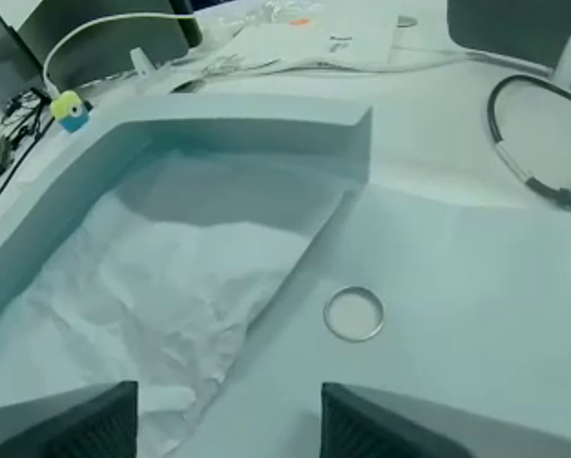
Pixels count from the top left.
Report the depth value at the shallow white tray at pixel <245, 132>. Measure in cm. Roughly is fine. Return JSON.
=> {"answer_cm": 17}
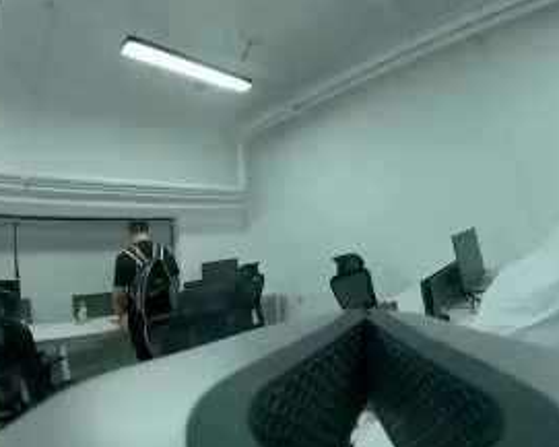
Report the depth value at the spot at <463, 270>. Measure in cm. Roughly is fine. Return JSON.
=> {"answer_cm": 172}
